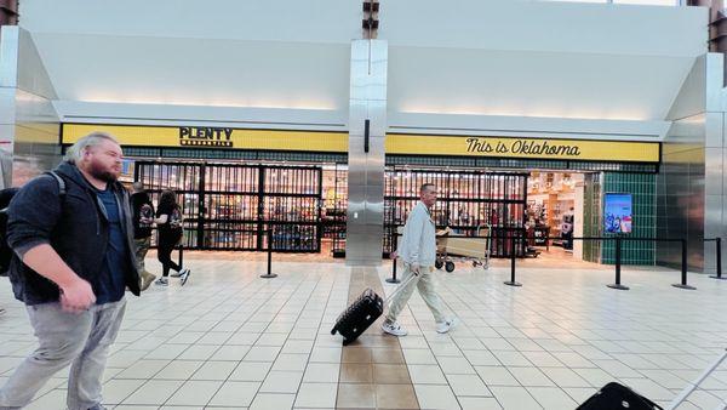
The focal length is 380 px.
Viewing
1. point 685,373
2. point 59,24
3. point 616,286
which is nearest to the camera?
point 685,373

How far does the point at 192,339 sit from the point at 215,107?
7098mm

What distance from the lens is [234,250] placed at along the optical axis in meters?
11.1

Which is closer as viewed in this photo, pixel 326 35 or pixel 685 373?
pixel 685 373

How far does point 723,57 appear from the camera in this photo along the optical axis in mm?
8977

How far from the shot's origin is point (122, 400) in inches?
103

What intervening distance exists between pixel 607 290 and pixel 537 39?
19.2 feet

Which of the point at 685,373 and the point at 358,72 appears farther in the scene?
the point at 358,72

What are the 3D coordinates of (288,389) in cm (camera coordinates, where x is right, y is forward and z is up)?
(-55, 283, -137)

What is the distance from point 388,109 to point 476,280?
4.75 meters

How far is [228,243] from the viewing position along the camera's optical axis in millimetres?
11125

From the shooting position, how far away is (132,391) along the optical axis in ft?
9.04

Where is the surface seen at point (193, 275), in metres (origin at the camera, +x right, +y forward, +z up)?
(-3.21, 7.23, -1.34)

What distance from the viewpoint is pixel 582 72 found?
30.5 feet

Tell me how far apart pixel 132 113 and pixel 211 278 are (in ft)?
17.0

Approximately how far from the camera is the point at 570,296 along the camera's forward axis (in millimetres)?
6254

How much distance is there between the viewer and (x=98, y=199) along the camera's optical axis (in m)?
1.95

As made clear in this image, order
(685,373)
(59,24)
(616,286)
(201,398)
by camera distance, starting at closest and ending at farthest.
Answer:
(201,398), (685,373), (616,286), (59,24)

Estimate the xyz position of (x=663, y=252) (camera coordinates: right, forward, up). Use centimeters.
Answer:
(795, 1016, -127)

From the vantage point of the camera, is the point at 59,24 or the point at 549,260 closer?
the point at 59,24

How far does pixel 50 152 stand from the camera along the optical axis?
30.7ft

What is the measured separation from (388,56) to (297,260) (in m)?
5.49

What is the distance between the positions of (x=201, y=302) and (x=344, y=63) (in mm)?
6511
